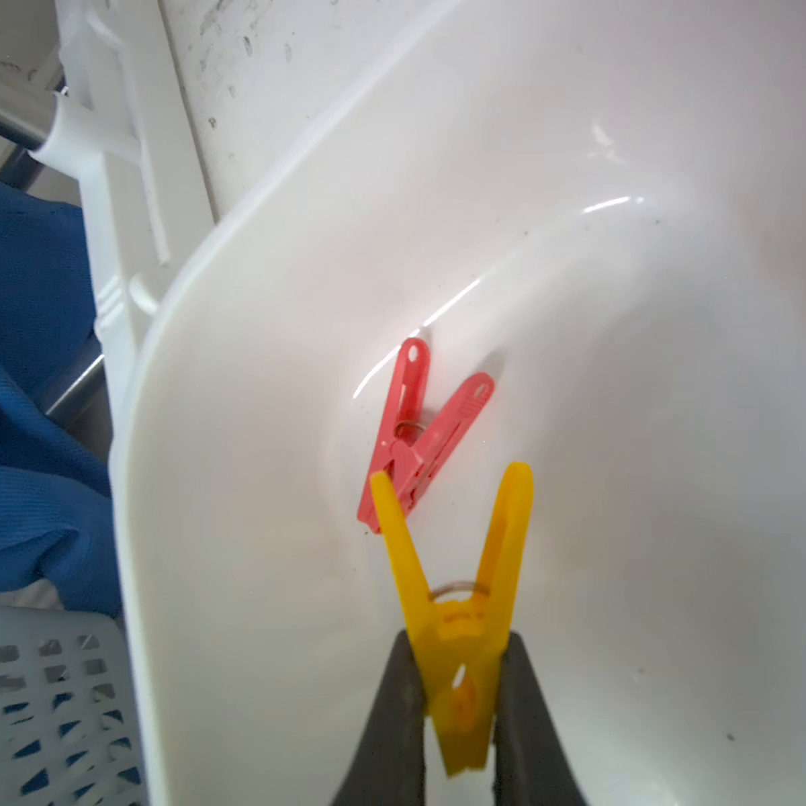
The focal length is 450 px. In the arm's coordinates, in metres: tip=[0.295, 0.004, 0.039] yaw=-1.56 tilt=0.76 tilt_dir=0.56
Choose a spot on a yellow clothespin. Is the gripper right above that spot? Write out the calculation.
Yellow clothespin: at (459, 613)
Going straight down, the gripper lands at: (519, 616)
Offset right in the image ≈ 0.002 m
Offset up in the image ≈ 0.010 m
Image right, in the arm's axes = (cos(yaw), sin(yaw)) = (cos(-1.56), sin(-1.56)) = (0.011, -1.000)
Image up, in the arm's axes = (-sin(yaw), cos(yaw)) = (1.000, 0.011)
Move = offset right × image right + offset up × image up = 0.002 × (0.011, -1.000) + 0.010 × (1.000, 0.011) = (0.010, -0.002) m
Goal = tip + move = (0.295, 0.004) + (0.010, -0.002) = (0.305, 0.002) m
Distance to move = √(0.010² + (-0.002)²) = 0.010 m
Lined up (within 0.02 m)? 0.010 < 0.02, so yes
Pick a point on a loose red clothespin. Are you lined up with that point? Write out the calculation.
Loose red clothespin: at (420, 432)
Going straight down, the gripper lands at: (519, 616)
Offset right in the image ≈ -0.030 m
Offset up in the image ≈ 0.048 m
Image right, in the arm's axes = (cos(yaw), sin(yaw)) = (cos(-1.56), sin(-1.56)) = (0.011, -1.000)
Image up, in the arm's axes = (-sin(yaw), cos(yaw)) = (1.000, 0.011)
Move = offset right × image right + offset up × image up = -0.030 × (0.011, -1.000) + 0.048 × (1.000, 0.011) = (0.048, 0.031) m
Goal = tip + move = (0.295, 0.004) + (0.048, 0.031) = (0.343, 0.035) m
Distance to move = √(0.048² + 0.031²) = 0.057 m
Lined up (within 0.02 m)? 0.057 ≥ 0.02, so no
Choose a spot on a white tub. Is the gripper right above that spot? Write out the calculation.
White tub: at (755, 314)
Going straight down, the gripper lands at: (519, 616)
Offset right in the image ≈ 0.061 m
Offset up in the image ≈ 0.070 m
Image right, in the arm's axes = (cos(yaw), sin(yaw)) = (cos(-1.56), sin(-1.56)) = (0.011, -1.000)
Image up, in the arm's axes = (-sin(yaw), cos(yaw)) = (1.000, 0.011)
Move = offset right × image right + offset up × image up = 0.061 × (0.011, -1.000) + 0.070 × (1.000, 0.011) = (0.071, -0.060) m
Goal = tip + move = (0.295, 0.004) + (0.071, -0.060) = (0.366, -0.056) m
Distance to move = √(0.071² + (-0.060)²) = 0.093 m
Lined up (within 0.02 m)? 0.093 ≥ 0.02, so no
